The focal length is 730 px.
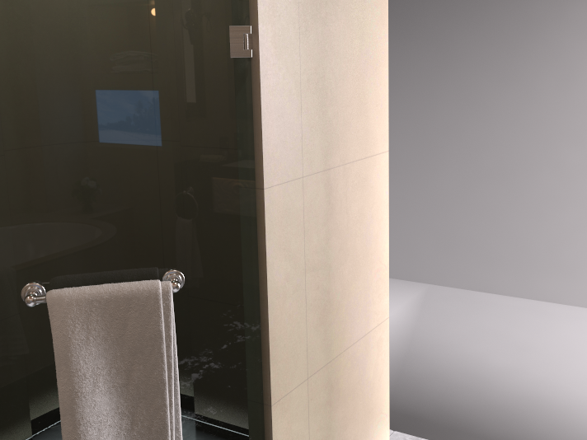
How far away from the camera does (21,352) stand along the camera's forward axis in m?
4.51

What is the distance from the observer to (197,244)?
16.9 ft

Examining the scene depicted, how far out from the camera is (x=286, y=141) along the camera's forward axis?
205 centimetres

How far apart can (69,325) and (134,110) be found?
356 cm

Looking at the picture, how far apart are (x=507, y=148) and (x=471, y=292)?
95cm

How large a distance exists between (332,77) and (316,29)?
0.17 m

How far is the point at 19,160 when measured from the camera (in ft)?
15.6

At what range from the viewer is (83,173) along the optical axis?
500cm

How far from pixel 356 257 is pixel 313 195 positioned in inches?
15.1

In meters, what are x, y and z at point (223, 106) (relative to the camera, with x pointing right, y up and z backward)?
(-0.51, 0.82, -5.27)

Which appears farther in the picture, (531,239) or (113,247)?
(113,247)

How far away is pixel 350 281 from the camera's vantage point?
2476 millimetres

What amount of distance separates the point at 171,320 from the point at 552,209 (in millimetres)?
3030

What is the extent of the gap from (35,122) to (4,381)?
1.66 metres

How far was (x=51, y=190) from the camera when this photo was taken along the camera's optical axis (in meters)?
4.86

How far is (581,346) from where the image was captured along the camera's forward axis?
378 cm

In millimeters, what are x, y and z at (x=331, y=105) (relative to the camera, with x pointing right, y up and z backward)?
(119, 356, -2248)

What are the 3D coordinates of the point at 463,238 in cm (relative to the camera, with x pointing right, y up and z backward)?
(108, -12, -463)

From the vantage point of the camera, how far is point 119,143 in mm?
5135

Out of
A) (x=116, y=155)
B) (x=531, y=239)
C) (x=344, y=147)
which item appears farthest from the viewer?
(x=116, y=155)

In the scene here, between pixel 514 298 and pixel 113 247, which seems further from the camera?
pixel 113 247

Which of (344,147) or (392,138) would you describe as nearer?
(344,147)

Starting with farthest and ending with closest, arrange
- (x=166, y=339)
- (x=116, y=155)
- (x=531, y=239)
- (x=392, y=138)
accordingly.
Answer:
(x=116, y=155) > (x=392, y=138) > (x=531, y=239) > (x=166, y=339)
